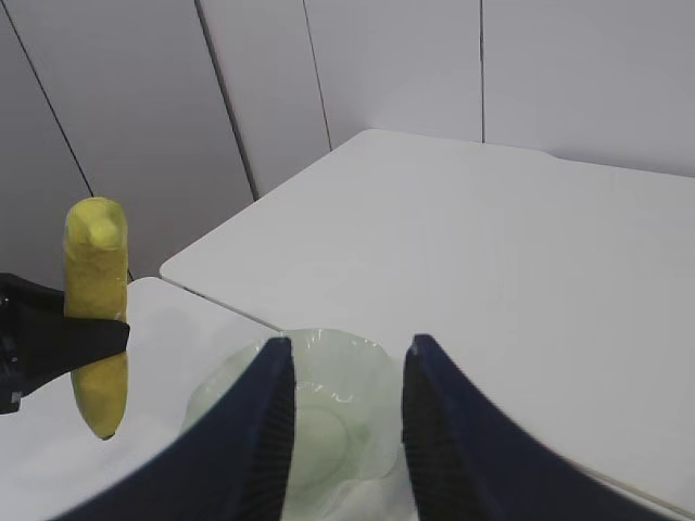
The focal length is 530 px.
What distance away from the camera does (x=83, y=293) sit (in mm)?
362

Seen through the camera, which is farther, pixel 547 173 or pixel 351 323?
pixel 547 173

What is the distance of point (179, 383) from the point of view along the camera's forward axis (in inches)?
25.19

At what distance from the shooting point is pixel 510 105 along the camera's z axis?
989mm

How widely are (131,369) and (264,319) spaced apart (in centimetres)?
17.4

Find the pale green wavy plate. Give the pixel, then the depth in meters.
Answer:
[337, 390], 0.573 meters

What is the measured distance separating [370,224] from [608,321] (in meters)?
0.391

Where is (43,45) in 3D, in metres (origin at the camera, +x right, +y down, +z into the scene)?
(-0.689, -0.440, 1.212)

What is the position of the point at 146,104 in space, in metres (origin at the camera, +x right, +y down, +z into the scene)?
(-0.532, -0.354, 1.402)

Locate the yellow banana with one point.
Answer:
(95, 315)

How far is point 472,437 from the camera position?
7.8 cm

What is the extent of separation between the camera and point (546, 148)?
988 mm

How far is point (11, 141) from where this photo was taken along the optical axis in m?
1.201

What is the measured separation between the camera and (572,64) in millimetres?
881

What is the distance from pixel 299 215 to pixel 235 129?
762mm

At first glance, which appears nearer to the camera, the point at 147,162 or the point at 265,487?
the point at 265,487

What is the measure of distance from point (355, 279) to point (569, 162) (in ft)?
1.516

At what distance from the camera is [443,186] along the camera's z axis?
0.948 meters
